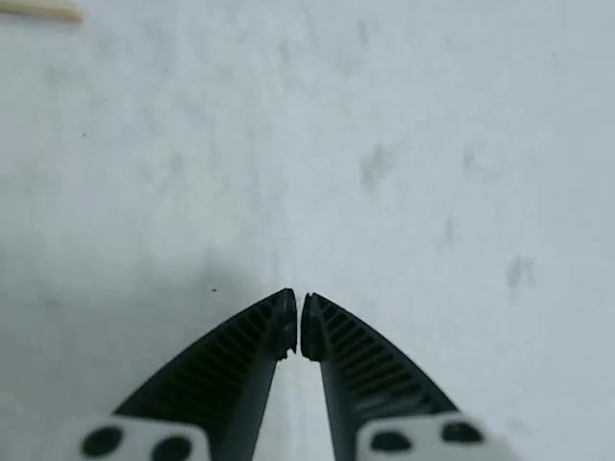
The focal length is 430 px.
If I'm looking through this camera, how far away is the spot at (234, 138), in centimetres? Looks like 16.9 centimetres.
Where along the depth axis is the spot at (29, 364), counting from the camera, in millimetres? That's 135 millimetres.
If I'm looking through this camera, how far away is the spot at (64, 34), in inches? Close to 6.0 inches.
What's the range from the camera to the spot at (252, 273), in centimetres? It's about 16.4 centimetres away.
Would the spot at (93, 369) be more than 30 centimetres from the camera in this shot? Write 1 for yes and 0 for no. 0
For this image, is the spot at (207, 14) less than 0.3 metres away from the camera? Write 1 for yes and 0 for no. 1
